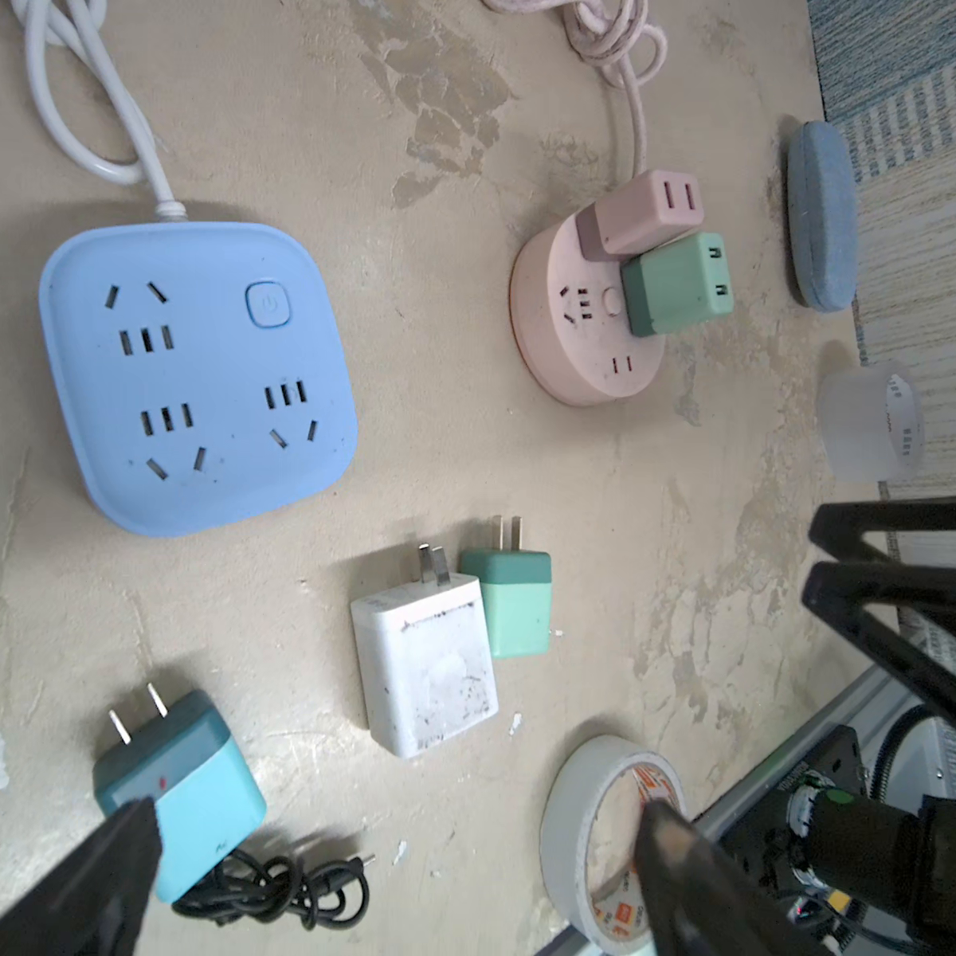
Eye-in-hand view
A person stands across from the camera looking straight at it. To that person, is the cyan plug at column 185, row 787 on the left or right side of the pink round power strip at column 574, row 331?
right
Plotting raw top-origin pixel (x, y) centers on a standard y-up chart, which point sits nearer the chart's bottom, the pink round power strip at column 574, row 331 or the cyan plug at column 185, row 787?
the pink round power strip
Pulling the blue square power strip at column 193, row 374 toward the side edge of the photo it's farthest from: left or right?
right
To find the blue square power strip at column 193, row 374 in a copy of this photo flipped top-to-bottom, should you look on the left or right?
left
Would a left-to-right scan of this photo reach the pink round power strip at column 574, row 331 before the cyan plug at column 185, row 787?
no
